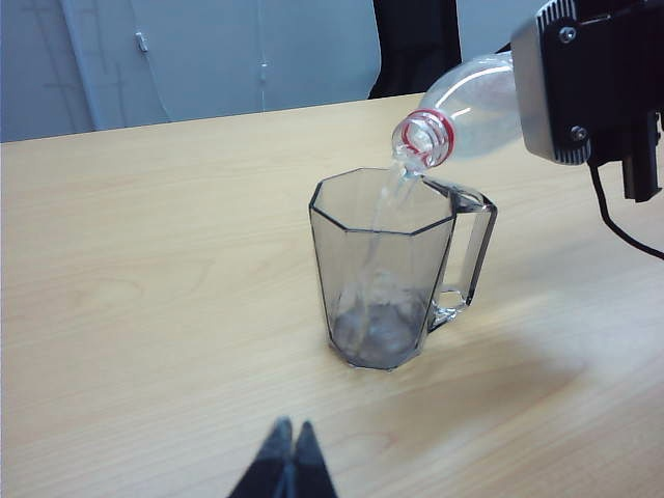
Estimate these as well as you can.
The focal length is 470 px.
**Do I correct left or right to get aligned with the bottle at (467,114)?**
right

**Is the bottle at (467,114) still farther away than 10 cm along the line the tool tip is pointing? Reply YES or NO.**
YES

